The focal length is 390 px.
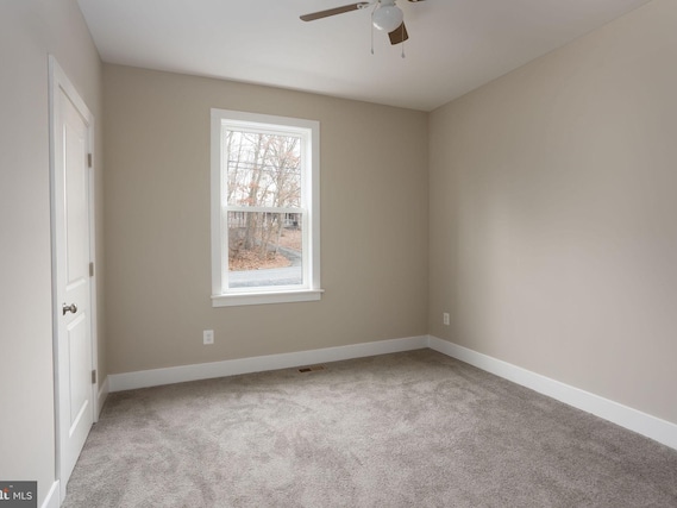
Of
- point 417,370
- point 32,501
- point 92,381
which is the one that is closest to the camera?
point 32,501

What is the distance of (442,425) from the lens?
2.62 meters

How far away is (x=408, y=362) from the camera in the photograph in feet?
12.9

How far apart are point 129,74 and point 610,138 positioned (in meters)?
3.67

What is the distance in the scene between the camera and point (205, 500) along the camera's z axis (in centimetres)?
186

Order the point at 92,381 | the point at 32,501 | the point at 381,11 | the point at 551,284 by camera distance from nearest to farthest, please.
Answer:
the point at 32,501, the point at 381,11, the point at 92,381, the point at 551,284

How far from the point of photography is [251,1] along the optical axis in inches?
93.6

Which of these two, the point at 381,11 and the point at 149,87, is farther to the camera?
the point at 149,87

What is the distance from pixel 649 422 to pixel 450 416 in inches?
47.0

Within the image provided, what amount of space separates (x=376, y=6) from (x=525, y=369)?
296 cm

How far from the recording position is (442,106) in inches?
166

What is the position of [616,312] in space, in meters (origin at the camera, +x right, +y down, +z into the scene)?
(1.87, 0.39, 2.63)

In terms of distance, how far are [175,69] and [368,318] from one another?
2.94m

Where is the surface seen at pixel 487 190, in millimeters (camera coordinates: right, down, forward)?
(1392, -590, 3671)

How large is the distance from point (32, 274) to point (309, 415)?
1.90m

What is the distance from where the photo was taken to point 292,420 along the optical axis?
2.69 m

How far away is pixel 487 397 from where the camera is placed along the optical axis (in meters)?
3.05

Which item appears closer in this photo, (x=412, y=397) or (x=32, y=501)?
(x=32, y=501)

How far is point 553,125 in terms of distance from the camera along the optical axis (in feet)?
9.91

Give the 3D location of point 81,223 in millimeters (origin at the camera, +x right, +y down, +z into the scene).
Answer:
(-1590, -191, 2406)

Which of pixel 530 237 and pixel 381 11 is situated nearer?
pixel 381 11

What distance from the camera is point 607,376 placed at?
8.86 feet

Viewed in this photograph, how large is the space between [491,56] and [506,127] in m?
0.62
